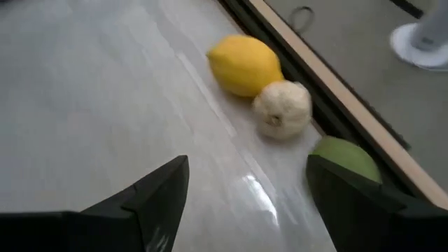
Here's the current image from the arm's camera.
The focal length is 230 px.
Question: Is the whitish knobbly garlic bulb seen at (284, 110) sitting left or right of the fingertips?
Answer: The answer is right.

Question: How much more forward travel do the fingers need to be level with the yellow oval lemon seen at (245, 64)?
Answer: I'd say 11.1 cm.

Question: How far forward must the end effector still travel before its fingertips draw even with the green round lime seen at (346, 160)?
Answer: The green round lime seen at (346, 160): 4.4 cm.

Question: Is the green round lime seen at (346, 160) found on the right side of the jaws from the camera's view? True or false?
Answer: true

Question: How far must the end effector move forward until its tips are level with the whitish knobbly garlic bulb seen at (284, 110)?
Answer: 7.9 cm or so.

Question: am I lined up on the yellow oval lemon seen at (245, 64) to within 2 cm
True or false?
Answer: false

